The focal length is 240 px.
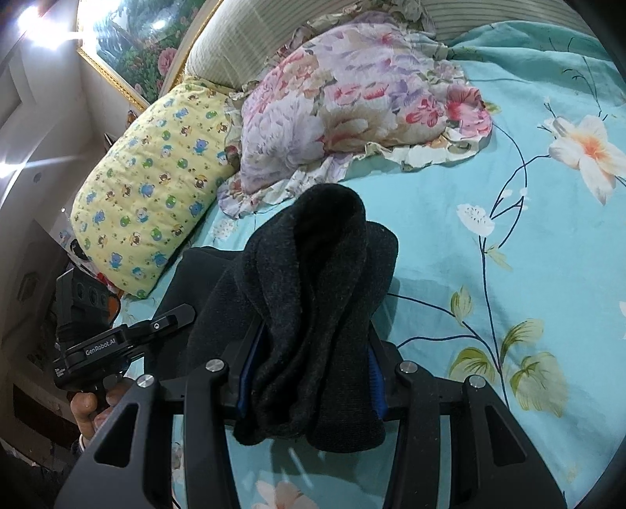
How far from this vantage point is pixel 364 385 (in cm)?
8.2

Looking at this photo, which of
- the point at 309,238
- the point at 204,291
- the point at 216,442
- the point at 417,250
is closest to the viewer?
the point at 216,442

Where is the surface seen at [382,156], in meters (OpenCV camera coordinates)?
(0.080, -0.115, 0.246)

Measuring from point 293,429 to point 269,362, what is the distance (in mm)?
29

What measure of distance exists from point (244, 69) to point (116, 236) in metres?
0.452

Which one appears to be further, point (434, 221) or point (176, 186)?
point (176, 186)

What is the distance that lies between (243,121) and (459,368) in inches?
20.11

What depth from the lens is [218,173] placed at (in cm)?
46.1

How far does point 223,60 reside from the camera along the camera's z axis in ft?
1.209

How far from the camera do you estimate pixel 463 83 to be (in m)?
0.183

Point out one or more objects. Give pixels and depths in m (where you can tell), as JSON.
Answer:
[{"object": "yellow cartoon-print pillow", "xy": [157, 172], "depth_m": 0.424}, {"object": "pants", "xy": [313, 297], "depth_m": 0.092}, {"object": "sheet", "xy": [527, 235]}]

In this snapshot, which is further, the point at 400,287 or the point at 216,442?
the point at 400,287

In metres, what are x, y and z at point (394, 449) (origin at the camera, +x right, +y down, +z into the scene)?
(0.051, 0.117, 0.106)

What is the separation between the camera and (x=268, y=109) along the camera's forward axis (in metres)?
0.340

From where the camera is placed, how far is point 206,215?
0.515 meters

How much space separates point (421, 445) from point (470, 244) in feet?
0.474

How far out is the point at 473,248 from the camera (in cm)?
14.2

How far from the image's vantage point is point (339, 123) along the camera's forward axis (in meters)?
0.265
